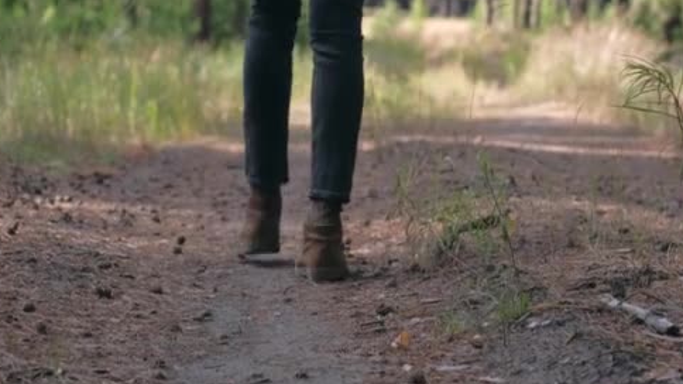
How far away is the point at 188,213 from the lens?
18.2ft

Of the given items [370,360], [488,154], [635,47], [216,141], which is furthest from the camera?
[635,47]

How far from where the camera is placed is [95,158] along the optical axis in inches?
288

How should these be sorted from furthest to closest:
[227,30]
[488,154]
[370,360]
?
1. [227,30]
2. [488,154]
3. [370,360]

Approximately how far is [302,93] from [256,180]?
10.4 metres

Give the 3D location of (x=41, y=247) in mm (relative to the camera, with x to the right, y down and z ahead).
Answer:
(-1001, 186, 3989)

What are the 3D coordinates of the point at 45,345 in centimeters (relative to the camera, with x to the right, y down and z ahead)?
(-71, 37, 286)

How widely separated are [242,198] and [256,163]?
214 centimetres

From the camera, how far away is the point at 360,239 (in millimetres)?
4729

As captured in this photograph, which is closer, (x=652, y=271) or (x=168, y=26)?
(x=652, y=271)

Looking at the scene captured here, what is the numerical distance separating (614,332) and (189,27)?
18697mm

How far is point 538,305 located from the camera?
293 cm

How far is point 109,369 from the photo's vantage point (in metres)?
2.73

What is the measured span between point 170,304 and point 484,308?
0.95 metres

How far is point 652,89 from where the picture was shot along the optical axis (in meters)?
3.08

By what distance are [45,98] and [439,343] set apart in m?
5.21

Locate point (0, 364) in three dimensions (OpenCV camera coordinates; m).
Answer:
(-0.76, 0.38, 2.66)

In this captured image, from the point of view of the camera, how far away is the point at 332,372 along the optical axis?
270cm

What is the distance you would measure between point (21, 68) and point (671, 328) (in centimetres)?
607

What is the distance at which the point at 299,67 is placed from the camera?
17396 millimetres

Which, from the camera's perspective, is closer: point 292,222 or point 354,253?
point 354,253

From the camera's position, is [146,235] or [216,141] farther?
[216,141]

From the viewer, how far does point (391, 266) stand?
3985 millimetres
